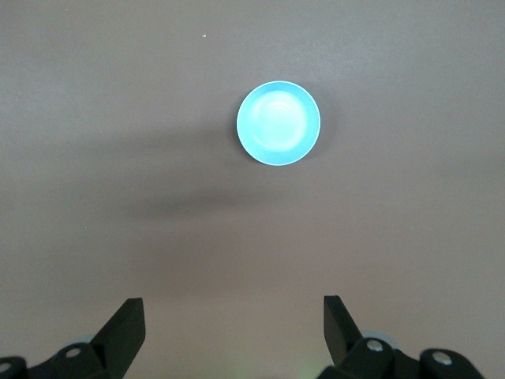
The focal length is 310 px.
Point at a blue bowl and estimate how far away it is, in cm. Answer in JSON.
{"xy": [278, 118], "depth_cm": 47.3}
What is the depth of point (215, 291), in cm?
57.5
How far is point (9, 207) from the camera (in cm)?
53.9
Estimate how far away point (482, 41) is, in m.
0.43
